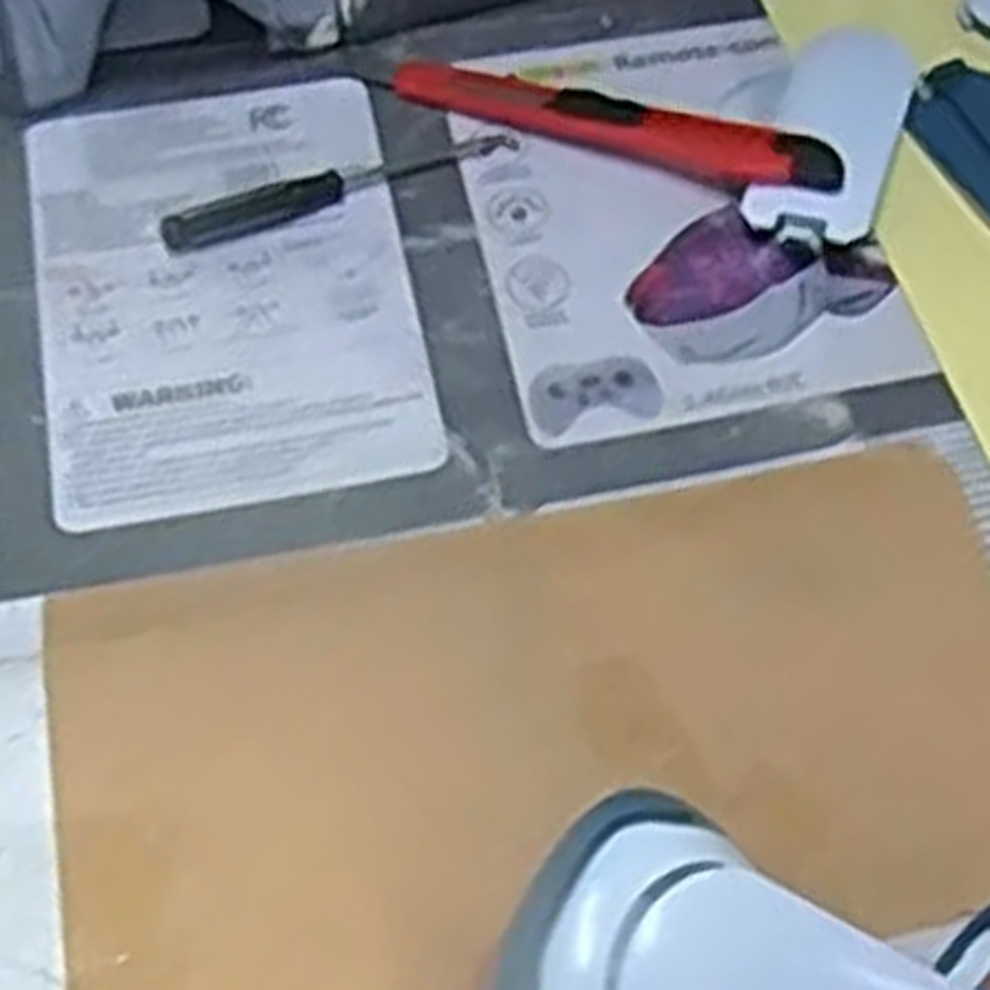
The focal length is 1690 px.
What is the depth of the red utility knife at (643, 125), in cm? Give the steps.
Opposite edges: (387, 85), (843, 176)
Real size parallel to the image plane ≈ 12.3 cm
Size in the image = √((843 - 387)² + (176 - 85)²) = 465 px
Distance = focal length × real size / size in the image = 1690 × 12.3 / 465 = 44.7 cm
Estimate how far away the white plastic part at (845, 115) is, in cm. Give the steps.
Opposite edges: (865, 29), (798, 239)
Real size parallel to the image plane ≈ 5.8 cm
Size in the image = √((865 - 798)² + (239 - 29)²) = 220 px
Distance = focal length × real size / size in the image = 1690 × 5.8 / 220 = 44.6 cm
